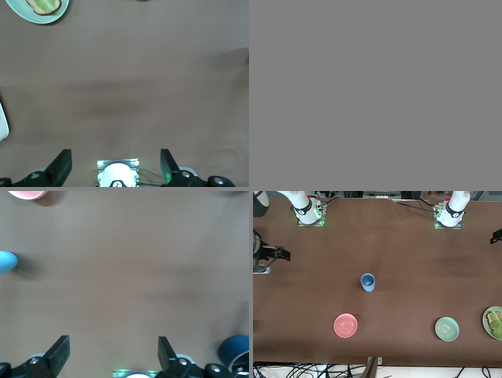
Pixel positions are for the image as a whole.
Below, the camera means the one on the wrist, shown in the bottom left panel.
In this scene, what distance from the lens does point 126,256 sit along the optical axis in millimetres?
504

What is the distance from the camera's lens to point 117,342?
617 millimetres

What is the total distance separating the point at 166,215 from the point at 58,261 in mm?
385

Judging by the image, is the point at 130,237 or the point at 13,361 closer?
the point at 130,237

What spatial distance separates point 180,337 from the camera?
0.606 metres

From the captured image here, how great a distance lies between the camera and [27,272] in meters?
0.526

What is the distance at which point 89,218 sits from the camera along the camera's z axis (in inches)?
18.42

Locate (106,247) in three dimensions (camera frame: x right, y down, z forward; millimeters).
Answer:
(-61, -124, 496)

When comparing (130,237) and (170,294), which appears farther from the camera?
(170,294)

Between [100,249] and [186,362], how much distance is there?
449mm

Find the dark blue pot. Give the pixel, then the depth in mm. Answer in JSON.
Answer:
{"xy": [233, 349], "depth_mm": 554}

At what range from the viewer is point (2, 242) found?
1.623 feet

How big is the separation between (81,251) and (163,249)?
0.271 meters

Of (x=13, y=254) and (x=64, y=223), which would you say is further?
(x=13, y=254)

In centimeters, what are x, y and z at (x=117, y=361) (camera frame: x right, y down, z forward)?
(-3.7, 32.8, 64.8)

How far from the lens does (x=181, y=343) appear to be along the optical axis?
2.014 feet

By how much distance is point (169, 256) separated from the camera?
19.78 inches

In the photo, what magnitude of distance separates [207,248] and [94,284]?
400 mm
